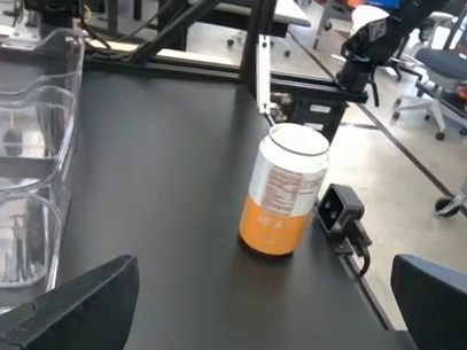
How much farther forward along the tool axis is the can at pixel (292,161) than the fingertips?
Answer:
Roughly 21.5 centimeters.
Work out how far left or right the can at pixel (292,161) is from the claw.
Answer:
3.9 centimeters to the right.
